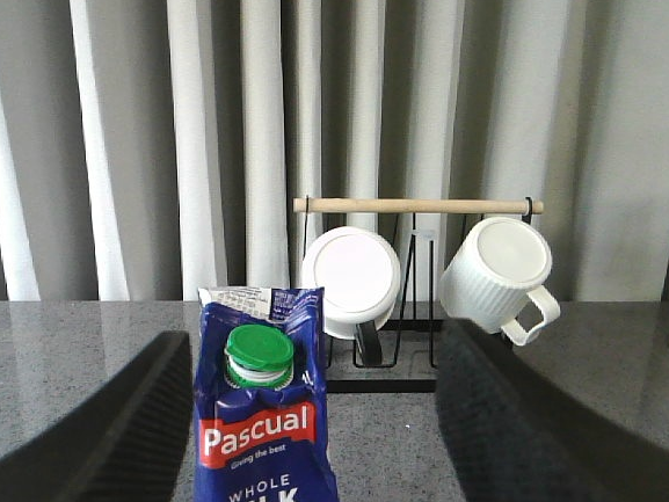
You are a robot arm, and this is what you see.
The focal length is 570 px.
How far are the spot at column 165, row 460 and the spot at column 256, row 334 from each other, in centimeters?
16.1 cm
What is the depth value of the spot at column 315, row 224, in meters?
0.656 m
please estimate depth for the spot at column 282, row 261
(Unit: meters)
0.719 m
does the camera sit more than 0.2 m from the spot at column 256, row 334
yes
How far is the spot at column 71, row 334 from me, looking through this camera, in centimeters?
64.5 cm
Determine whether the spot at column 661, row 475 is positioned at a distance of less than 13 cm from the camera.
yes
